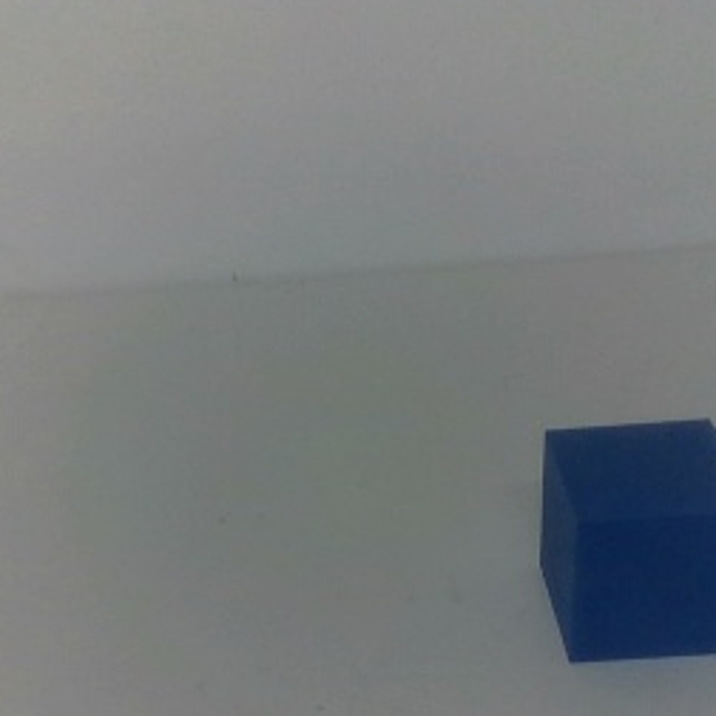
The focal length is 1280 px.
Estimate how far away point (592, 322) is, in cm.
55.7
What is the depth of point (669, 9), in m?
0.561
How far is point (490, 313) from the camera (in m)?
0.568
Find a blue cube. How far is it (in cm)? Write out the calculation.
Position in the image: (652, 512)
Edges: (644, 423), (657, 656)
Size in pixels = sqrt((657 - 644)^2 + (656 - 423)^2) = 233 px
True size: about 6.9 cm
Distance from the camera = focal length * true size / size in pixels = 1280 * 6.9 / 233 = 37.9 cm
